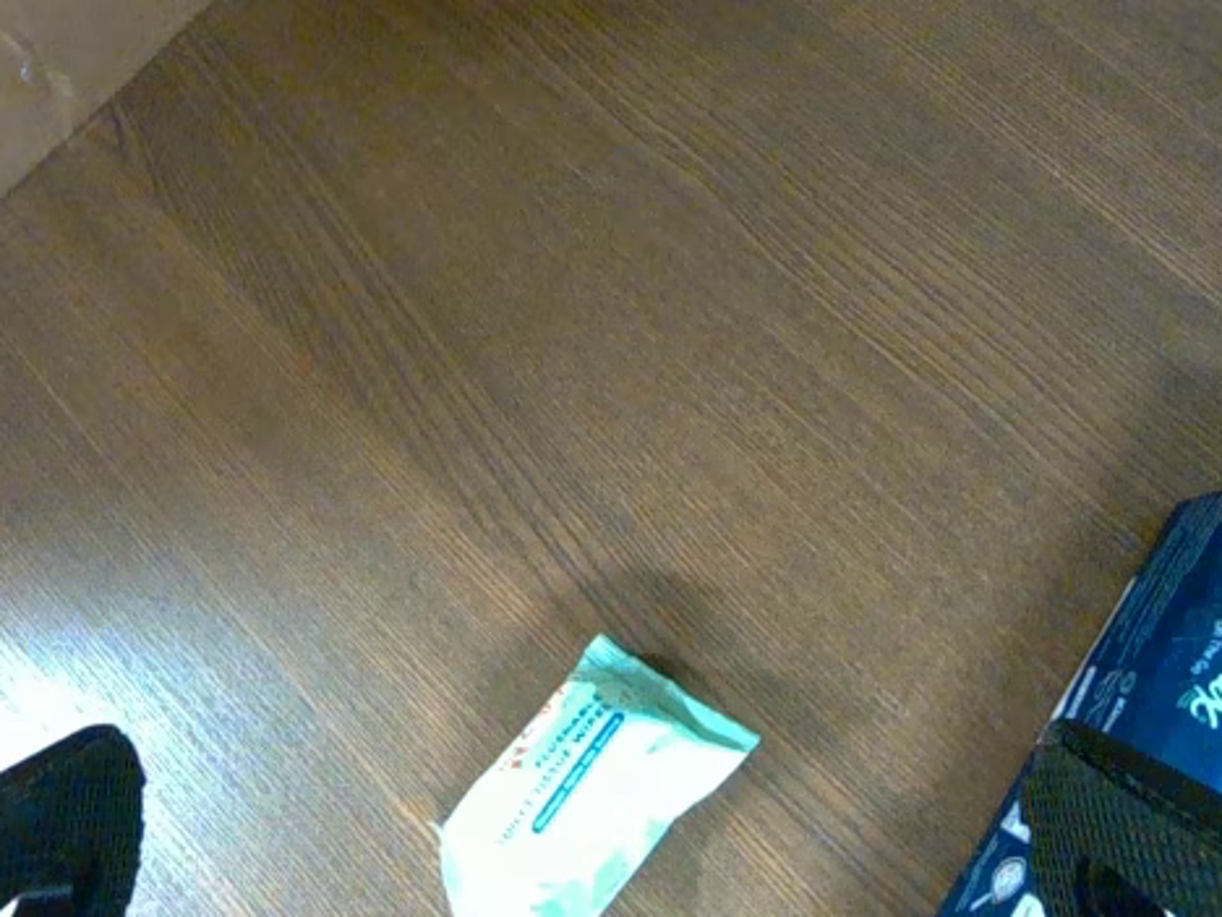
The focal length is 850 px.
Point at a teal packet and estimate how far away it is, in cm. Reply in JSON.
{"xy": [622, 753], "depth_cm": 28.9}
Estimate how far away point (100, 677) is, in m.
0.364
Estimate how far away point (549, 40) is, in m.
0.403
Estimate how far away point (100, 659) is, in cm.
36.6
